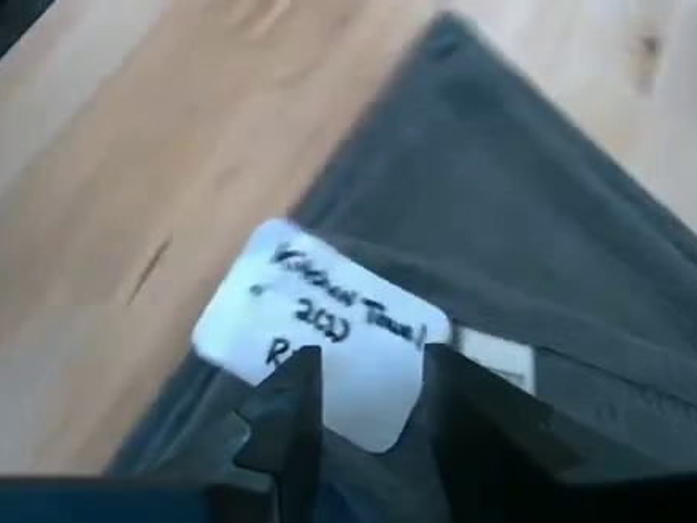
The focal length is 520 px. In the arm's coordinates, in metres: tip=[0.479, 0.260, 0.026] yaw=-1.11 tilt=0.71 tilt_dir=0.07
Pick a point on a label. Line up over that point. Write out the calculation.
Label: pixel (358, 374)
Where the gripper would land: (331, 387)
Gap right in the image ≈ 0.007 m
Gap up in the image ≈ 0.003 m
Image right, in the arm's axes = (cos(yaw), sin(yaw)) = (cos(-1.11), sin(-1.11)) = (0.445, -0.896)
Image up, in the arm's axes = (-sin(yaw), cos(yaw)) = (0.896, 0.445)
Move = gap right × image right + gap up × image up = 0.007 × (0.445, -0.896) + 0.003 × (0.896, 0.445) = (0.006, -0.005) m
Goal = tip + move = (0.479, 0.260) + (0.006, -0.005) = (0.485, 0.255) m
Distance to move = √(0.006² + (-0.005)²) = 0.008 m
Lined up already (within 0.02 m)? 0.008 < 0.02, so yes
